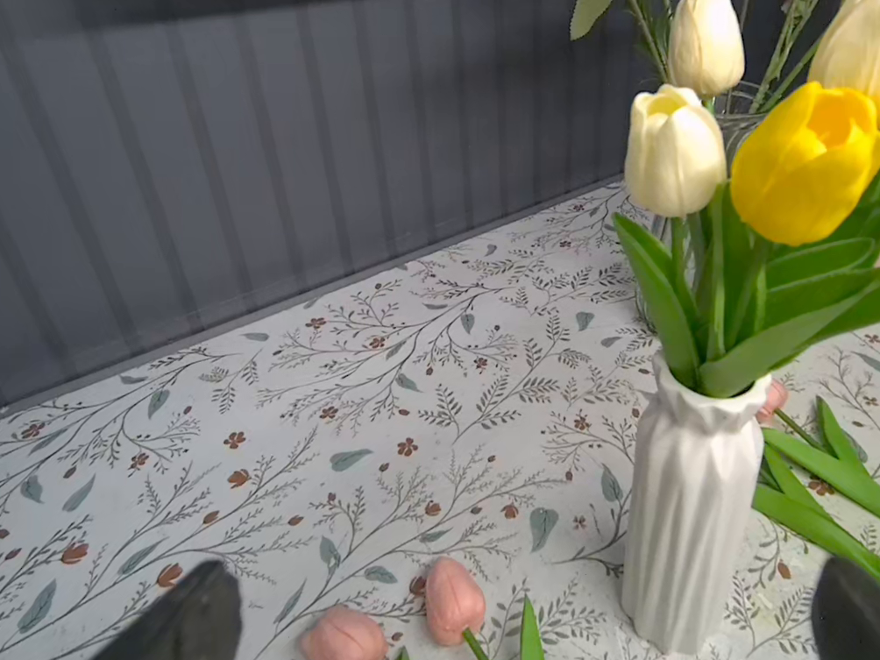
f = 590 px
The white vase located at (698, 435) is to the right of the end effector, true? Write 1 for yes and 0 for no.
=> 1
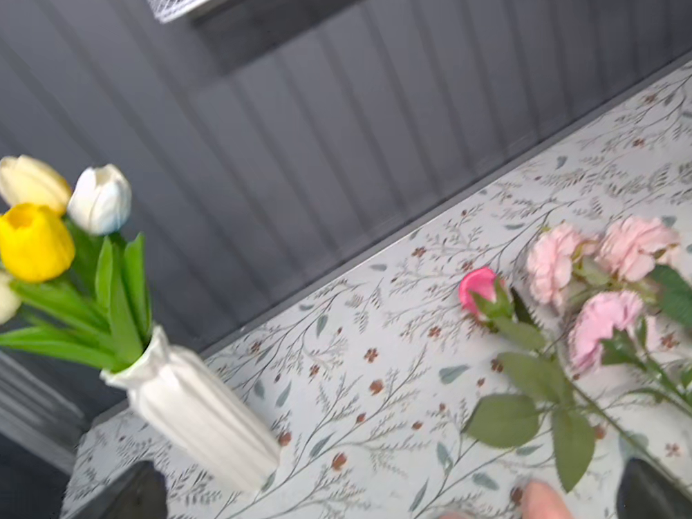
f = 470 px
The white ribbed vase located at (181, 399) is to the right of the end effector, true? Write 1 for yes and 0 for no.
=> 0
